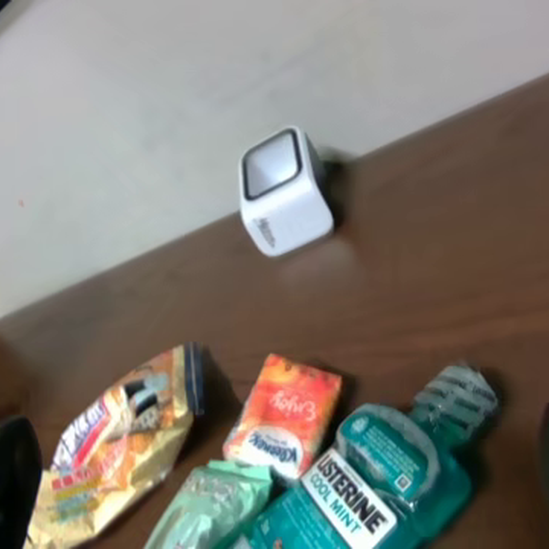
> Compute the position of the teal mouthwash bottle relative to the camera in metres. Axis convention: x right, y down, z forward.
(0.047, 0.100, 0.223)
